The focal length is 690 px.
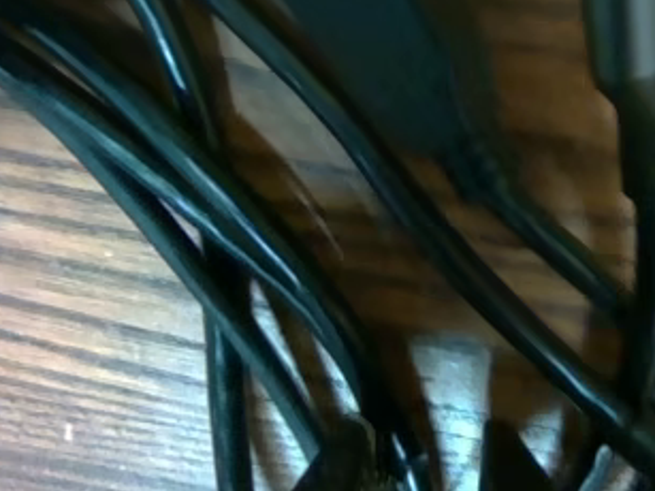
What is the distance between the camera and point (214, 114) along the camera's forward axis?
8.8cm

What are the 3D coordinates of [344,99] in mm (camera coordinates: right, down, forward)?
(2, -17, 83)

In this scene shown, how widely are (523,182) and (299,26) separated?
0.033m

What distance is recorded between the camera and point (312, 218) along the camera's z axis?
0.300 ft

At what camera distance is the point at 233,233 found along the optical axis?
0.089 meters

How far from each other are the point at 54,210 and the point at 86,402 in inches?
1.21

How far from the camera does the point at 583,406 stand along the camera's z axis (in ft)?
0.283

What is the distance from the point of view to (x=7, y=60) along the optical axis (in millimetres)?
87

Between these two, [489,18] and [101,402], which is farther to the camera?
[101,402]

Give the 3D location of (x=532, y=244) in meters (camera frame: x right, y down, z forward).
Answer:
(0.025, 0.000, 0.084)

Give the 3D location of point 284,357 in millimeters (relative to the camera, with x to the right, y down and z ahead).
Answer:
(-6, 16, 101)

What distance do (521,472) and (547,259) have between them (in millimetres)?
26

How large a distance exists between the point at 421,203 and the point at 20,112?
5.3cm

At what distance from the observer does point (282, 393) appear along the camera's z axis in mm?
100

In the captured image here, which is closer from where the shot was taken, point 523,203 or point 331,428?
point 523,203

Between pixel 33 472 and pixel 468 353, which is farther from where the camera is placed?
pixel 33 472

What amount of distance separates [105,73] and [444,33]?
0.041m

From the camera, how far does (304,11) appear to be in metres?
0.075

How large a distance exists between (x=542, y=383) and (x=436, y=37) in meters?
0.051

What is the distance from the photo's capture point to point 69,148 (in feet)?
0.303

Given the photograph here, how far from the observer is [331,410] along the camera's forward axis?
0.103m
